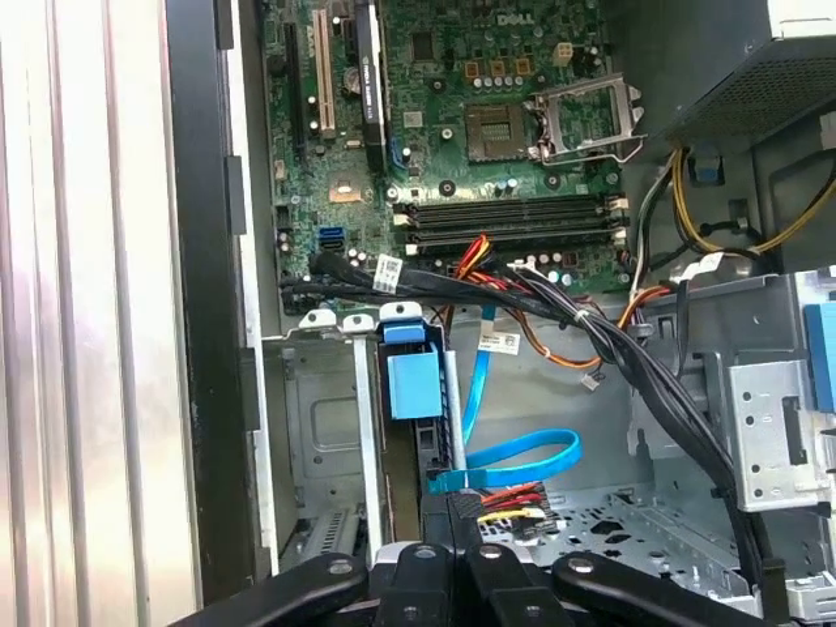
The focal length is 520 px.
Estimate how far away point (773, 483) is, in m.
0.212
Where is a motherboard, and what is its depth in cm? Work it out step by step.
Pixel: (436, 123)
Opposite edges: (271, 146), (630, 146)
Span in pixels = 630 − 271 = 359 px
True span ≈ 24.5 cm
Depth = focal length × true span ÷ span in pixels = 520 × 24.5 ÷ 359 = 35.5 cm
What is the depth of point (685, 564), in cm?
25.5
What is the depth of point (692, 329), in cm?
29.3
